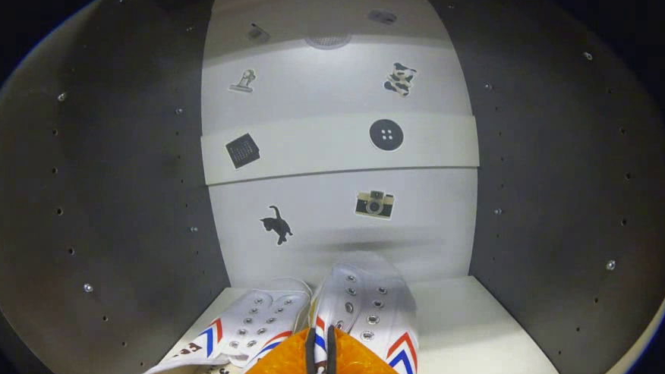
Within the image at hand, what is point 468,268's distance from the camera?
0.910ft

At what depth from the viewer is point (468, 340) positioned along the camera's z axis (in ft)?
0.494

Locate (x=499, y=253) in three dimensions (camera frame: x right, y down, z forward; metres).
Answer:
(0.180, 0.071, 0.214)

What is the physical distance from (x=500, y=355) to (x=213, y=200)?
0.364 m

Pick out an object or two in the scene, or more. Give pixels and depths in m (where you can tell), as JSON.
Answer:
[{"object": "open shoe cabinet", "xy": [92, 198]}, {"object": "bottom shelf", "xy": [494, 357], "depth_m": 0.119}, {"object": "stickered back panel", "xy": [335, 99], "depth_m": 0.279}]

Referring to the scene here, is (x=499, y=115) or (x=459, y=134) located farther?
(x=459, y=134)

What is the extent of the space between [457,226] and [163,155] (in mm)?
344

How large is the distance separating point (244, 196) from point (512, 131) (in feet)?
0.999

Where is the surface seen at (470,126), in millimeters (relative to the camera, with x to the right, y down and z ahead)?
(167, -94, 267)

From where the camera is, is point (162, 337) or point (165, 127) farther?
point (165, 127)

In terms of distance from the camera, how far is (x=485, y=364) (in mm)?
115

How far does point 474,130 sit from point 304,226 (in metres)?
0.249

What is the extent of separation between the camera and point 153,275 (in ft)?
0.551

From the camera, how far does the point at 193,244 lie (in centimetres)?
24.1

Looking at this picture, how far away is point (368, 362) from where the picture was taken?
8.5 cm

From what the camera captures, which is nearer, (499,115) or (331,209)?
(499,115)

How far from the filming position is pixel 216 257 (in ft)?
0.929

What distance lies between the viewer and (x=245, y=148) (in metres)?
0.286
